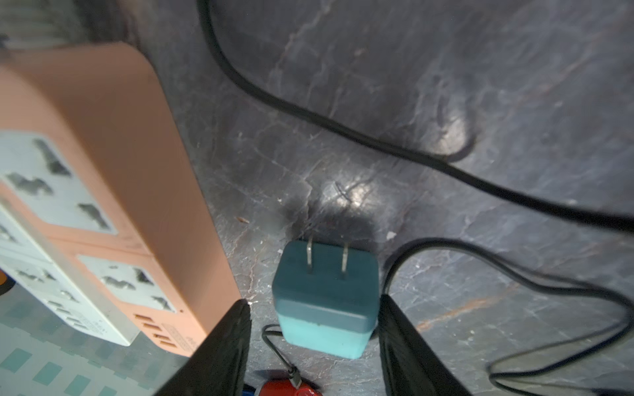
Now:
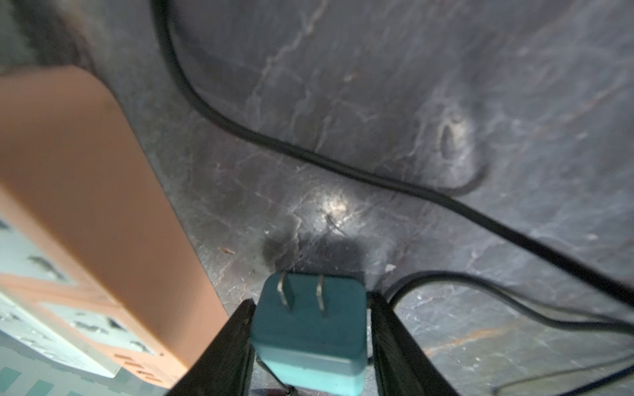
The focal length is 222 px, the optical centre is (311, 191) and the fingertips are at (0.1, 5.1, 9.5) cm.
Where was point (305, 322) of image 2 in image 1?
[324, 282]
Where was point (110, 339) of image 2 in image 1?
[135, 295]
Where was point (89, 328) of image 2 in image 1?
[118, 284]
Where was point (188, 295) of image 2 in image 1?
[205, 260]
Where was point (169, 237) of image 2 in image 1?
[192, 203]
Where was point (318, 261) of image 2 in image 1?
[325, 229]
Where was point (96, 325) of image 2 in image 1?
[125, 280]
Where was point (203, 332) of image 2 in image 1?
[217, 301]
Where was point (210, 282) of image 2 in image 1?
[224, 253]
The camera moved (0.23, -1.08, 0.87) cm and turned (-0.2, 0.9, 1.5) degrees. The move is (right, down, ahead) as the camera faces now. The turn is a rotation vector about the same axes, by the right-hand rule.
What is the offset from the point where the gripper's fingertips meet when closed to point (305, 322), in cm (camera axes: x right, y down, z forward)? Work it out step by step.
In image 1: (324, 282)
Lens distortion: small
With the camera's turn undone = (324, 282) rotated by (0.2, -0.9, -1.5) degrees = (323, 281)
Parallax in y = 281 - 322 = -41 px
Pixels from centre = 281 - 191 = 90 px
Depth = (focal length · move down - pixels from centre · move ahead) / parallax = (222 · (-1.08) - 90 · 0.87) / (-41) = (-239.76 - 78.3) / (-41) = -318.06 / (-41) = 7.8 cm
Right of the camera ≈ -0.2 cm
Down from the camera ≈ 4.3 cm
From the fingertips = (right, down, depth) - fingertips = (-0.2, 4.3, 7.8) - (0.1, 5.1, 9.5) = (-0.3, -0.8, -1.7) cm
Between the fingers? maybe
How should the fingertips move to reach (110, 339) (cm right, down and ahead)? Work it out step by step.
In image 1: (135, 295)
Lens distortion: small
With the camera's turn undone = (135, 295) rotated by (0.2, -0.9, -1.5) degrees = (132, 300)
Parallax in y = 300 - 339 = -39 px
Pixels from centre = 300 - 191 = 109 px
Depth = (focal length · move down - pixels from centre · move ahead) / parallax = (222 · (-1.08) - 109 · 0.87) / (-39) = (-239.76 - 94.83) / (-39) = -334.59 / (-39) = 8.6 cm
Right of the camera ≈ -7.8 cm
Down from the camera ≈ 5.3 cm
From the fingertips = (right, down, depth) - fingertips = (-7.8, 5.3, 8.6) - (0.1, 5.1, 9.5) = (-7.9, 0.2, -0.9) cm
Between the fingers? no
